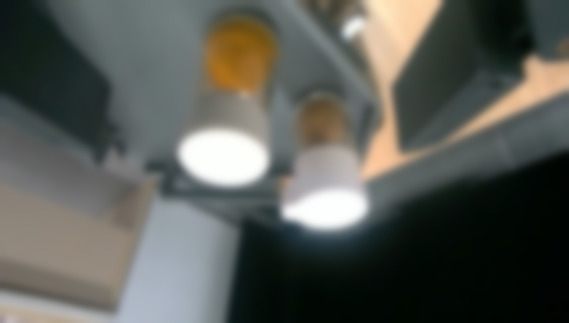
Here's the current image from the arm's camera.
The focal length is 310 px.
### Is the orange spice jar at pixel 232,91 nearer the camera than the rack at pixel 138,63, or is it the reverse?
The orange spice jar.

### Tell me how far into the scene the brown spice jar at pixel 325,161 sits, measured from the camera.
26 centimeters.

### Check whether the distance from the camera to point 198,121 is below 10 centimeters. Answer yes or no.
No.

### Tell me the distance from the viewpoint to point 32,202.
122 centimeters.

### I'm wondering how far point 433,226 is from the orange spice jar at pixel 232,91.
166 centimeters.

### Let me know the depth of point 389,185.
176 centimeters.

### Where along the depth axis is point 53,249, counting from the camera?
120 centimeters.

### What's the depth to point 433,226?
160 centimeters.

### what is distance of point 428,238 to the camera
159 centimeters.

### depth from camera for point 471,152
154 centimeters.

